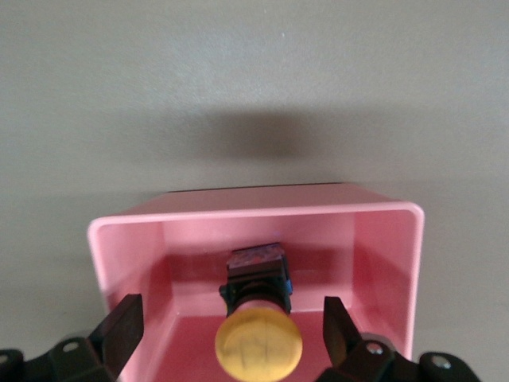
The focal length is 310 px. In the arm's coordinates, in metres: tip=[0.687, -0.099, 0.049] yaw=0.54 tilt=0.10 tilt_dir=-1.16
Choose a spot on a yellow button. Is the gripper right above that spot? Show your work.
Yellow button: pixel (258, 344)
Where the gripper would land: (236, 304)
Error right in the image ≈ 0.012 m
Error up in the image ≈ 0.001 m
Image right, in the arm's axes = (cos(yaw), sin(yaw)) = (cos(0.54), sin(0.54)) = (0.858, 0.514)
Image up, in the arm's axes = (-sin(yaw), cos(yaw)) = (-0.514, 0.858)
Move = error right × image right + error up × image up = 0.012 × (0.858, 0.514) + 0.001 × (-0.514, 0.858) = (0.010, 0.007) m
Goal = tip + move = (0.687, -0.099) + (0.010, 0.007) = (0.697, -0.092) m
Distance to move = √(0.010² + 0.007²) = 0.012 m
Lined up (within 0.02 m)? 0.012 < 0.02, so yes
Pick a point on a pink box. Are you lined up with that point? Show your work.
Pink box: pixel (382, 247)
Where the gripper would land: (236, 304)
Error right in the image ≈ 0.080 m
Error up in the image ≈ 0.025 m
Image right, in the arm's axes = (cos(yaw), sin(yaw)) = (cos(0.54), sin(0.54)) = (0.858, 0.514)
Image up, in the arm's axes = (-sin(yaw), cos(yaw)) = (-0.514, 0.858)
Move = error right × image right + error up × image up = 0.080 × (0.858, 0.514) + 0.025 × (-0.514, 0.858) = (0.056, 0.063) m
Goal = tip + move = (0.687, -0.099) + (0.056, 0.063) = (0.743, -0.036) m
Distance to move = √(0.056² + 0.063²) = 0.084 m
Lined up (within 0.02 m)? 0.084 ≥ 0.02, so no
